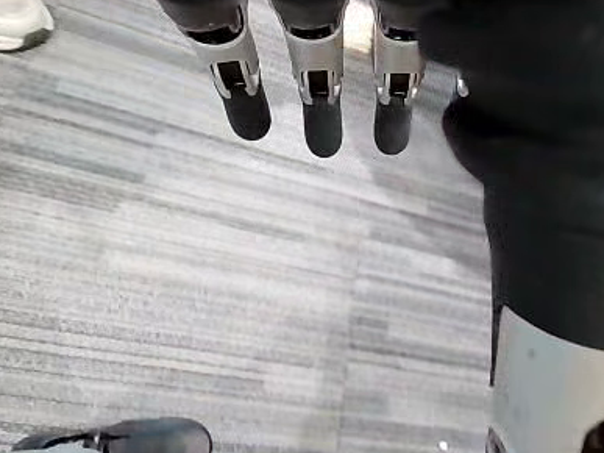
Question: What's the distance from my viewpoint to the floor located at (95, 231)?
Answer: 62.6 centimetres or so.

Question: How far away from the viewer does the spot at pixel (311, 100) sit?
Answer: Looks like 18.0 centimetres.

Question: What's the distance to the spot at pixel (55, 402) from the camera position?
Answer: Its depth is about 54.1 centimetres.

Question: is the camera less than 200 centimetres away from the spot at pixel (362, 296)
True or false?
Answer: true

